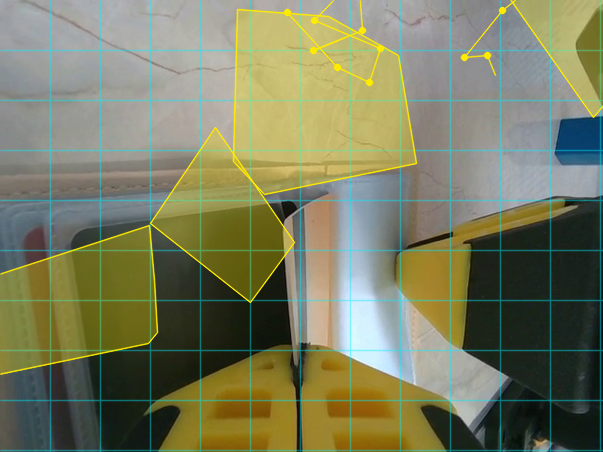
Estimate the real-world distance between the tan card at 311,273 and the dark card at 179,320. 4.6 centimeters
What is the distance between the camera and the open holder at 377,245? 14.6 centimeters
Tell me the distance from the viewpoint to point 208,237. 9.5 centimeters
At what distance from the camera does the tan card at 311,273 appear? 12.1 centimeters
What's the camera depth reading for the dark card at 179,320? 9.2 centimeters
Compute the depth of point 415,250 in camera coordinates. 13.9 centimeters
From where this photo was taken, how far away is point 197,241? 9.3 centimeters
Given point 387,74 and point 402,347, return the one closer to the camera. point 387,74
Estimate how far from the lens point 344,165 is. 12.9 centimeters
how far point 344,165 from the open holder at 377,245 3.7 centimeters
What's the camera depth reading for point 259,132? 10.3 centimeters
